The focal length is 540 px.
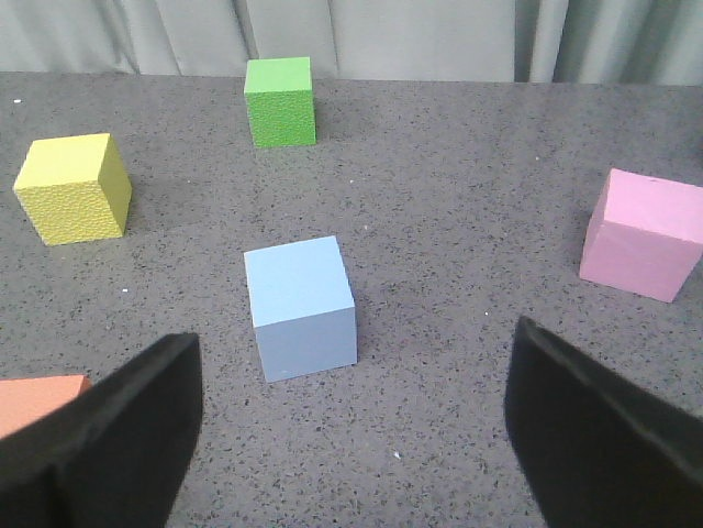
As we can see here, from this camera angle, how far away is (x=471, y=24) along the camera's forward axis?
1.859ft

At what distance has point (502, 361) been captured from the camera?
0.355 m

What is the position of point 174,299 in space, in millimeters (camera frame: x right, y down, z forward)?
(-131, 44, 398)

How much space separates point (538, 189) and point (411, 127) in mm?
146

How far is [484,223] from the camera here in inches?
17.55

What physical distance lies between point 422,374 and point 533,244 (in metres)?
0.150

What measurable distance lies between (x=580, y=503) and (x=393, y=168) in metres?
0.430

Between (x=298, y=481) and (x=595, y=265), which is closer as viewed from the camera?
(x=298, y=481)

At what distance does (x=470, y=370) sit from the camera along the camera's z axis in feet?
1.151

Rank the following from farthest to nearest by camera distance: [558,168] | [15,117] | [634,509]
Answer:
[15,117] > [558,168] > [634,509]

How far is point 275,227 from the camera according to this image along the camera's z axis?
45.0 cm

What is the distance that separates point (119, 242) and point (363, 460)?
0.266 meters

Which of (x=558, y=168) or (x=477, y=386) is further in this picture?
(x=558, y=168)

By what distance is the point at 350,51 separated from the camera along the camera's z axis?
606mm

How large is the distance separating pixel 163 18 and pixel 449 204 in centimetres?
37.2

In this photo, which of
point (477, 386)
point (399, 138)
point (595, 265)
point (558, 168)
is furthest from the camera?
point (399, 138)

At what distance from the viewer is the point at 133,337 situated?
14.79 inches

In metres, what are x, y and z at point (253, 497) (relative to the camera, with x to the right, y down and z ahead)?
(-0.055, 0.142, 0.299)

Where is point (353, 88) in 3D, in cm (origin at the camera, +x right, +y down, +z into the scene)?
(0.1, -16.9, 60.5)

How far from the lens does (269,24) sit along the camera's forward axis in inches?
22.50

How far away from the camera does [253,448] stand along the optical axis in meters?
0.318

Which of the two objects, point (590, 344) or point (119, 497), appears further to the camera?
point (590, 344)

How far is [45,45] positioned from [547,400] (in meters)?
0.700
